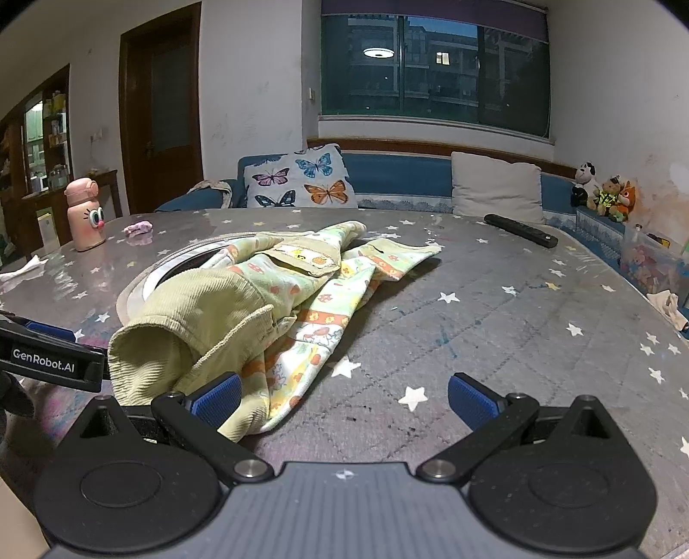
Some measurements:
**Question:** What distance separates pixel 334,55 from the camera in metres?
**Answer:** 2.17m

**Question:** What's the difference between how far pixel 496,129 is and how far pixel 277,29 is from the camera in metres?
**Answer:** 0.61m

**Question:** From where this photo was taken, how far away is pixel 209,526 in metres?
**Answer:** 0.04m

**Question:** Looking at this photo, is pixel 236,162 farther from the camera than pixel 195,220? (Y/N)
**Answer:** Y

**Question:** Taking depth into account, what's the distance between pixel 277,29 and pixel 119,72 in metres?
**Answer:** 1.48m

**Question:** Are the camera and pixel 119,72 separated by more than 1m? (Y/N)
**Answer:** Y

